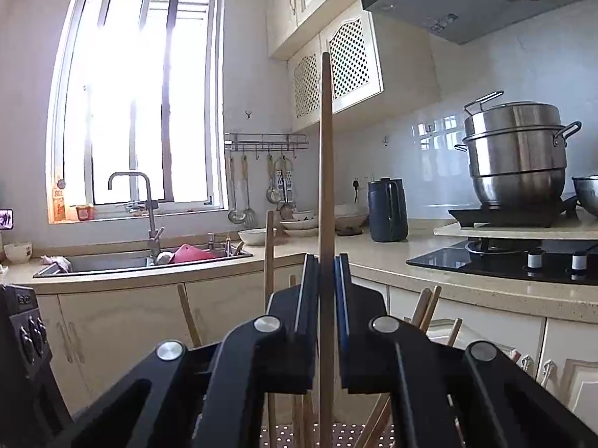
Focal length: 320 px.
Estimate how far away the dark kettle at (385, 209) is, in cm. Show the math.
Real size: about 13.4 cm
Edge pixels: (368, 211), (406, 208)
Size in pixels = sqrt((406 - 368)^2 + (211 - 208)^2) = 38 px
Distance = focal length * real size / size in pixels = 320 * 13.4 / 38 = 112.8 cm
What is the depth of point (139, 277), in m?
0.756
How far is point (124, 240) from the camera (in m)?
1.184
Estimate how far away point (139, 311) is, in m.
0.741
